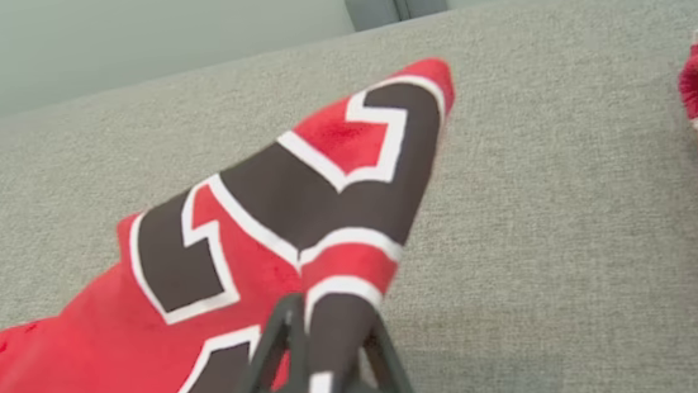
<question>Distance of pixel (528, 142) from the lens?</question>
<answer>approximately 9.9 inches</answer>
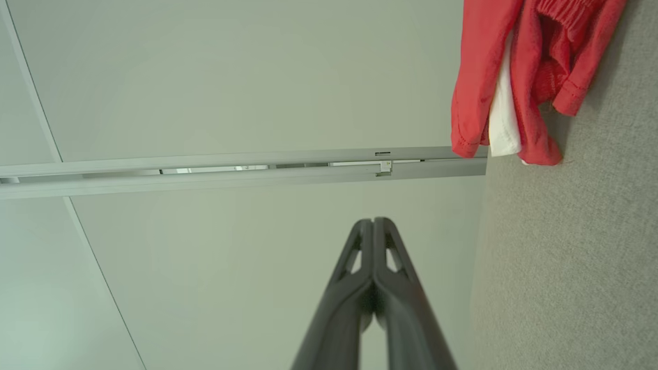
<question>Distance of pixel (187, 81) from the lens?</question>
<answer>approximately 28.8 inches</answer>
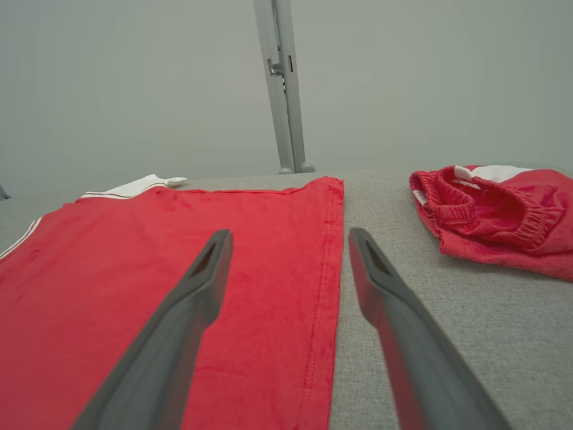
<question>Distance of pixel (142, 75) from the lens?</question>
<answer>approximately 26.6 inches</answer>
